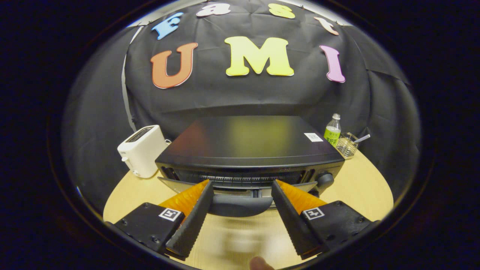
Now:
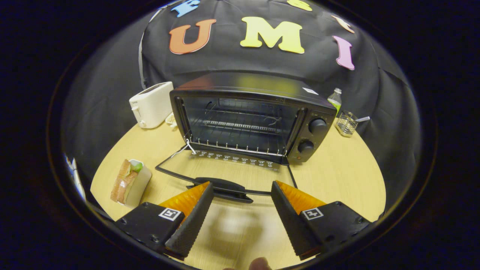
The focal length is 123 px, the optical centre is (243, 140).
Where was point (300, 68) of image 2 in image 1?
[291, 93]
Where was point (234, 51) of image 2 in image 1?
[220, 82]
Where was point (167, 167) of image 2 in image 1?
hidden
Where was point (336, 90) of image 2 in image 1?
[334, 116]
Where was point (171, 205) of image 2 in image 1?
on the gripper
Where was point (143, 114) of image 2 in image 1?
[135, 165]
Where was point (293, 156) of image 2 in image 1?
hidden
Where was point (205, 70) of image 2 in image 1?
[192, 107]
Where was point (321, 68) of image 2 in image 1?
[313, 89]
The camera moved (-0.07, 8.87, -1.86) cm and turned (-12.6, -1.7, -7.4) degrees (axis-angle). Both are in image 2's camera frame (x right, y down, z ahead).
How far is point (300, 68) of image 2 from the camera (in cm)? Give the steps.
In image 1: (291, 93)
Lens distortion: too large to triangulate
Estimated depth ~ 47.4 cm
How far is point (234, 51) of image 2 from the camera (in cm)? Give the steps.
In image 1: (220, 82)
Lens distortion: too large to triangulate
Estimated depth ~ 45.2 cm
